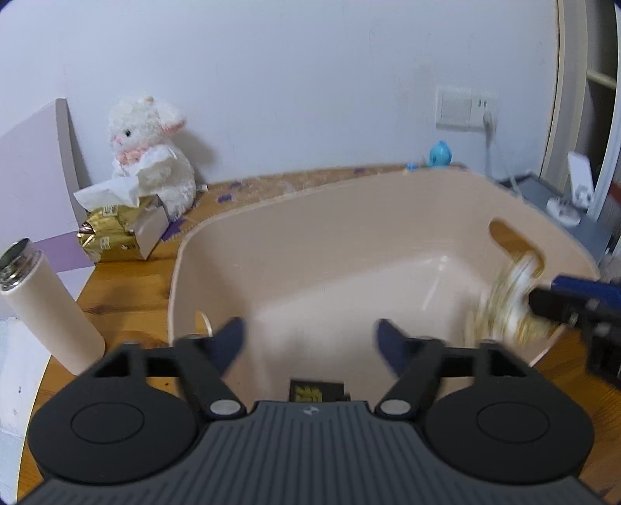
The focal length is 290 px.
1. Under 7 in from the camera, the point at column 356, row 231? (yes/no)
no
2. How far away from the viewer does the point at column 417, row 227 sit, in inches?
It's roughly 12.0 in from the lens.
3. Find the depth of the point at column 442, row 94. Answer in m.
Looks like 0.491 m.
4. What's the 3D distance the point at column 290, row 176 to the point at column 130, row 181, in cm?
Somewhere around 30.4 cm.
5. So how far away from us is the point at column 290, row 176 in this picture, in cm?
It's 56.0 cm away.
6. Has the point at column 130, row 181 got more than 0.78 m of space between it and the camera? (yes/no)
no
